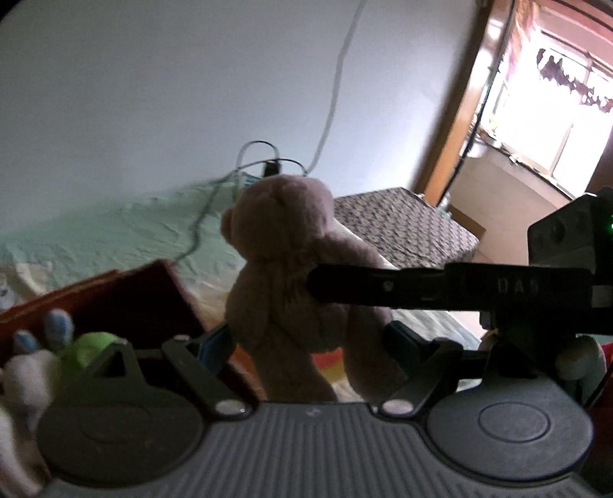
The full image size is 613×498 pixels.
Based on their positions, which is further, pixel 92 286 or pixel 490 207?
pixel 490 207

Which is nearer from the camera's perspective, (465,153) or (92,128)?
(92,128)

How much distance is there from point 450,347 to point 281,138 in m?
0.703

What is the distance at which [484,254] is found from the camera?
2.291m

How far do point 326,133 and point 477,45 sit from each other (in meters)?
0.996

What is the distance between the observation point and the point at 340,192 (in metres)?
1.012

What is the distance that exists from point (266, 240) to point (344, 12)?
74.8 cm

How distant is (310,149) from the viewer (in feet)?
2.596

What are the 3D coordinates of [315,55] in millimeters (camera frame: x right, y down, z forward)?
(0, -501, 589)

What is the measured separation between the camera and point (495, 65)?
108.3cm

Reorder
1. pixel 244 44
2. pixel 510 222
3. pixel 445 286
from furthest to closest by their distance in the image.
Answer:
pixel 510 222
pixel 244 44
pixel 445 286

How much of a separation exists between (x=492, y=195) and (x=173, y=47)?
2.465 m

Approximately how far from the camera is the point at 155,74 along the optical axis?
0.387 metres

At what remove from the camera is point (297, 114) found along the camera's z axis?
679 millimetres

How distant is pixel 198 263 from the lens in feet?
1.412

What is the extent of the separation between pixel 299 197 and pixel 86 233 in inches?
19.77

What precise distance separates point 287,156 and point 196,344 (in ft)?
2.354

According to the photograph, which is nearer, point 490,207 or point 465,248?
point 465,248

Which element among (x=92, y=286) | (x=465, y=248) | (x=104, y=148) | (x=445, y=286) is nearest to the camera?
(x=445, y=286)

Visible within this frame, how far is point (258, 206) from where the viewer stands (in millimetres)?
126

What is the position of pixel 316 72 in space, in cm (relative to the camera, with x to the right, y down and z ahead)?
(0.2, -46.9, 62.5)

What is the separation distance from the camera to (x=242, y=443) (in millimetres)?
45

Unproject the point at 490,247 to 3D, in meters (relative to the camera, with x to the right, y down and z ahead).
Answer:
(1.571, -0.071, 2.226)
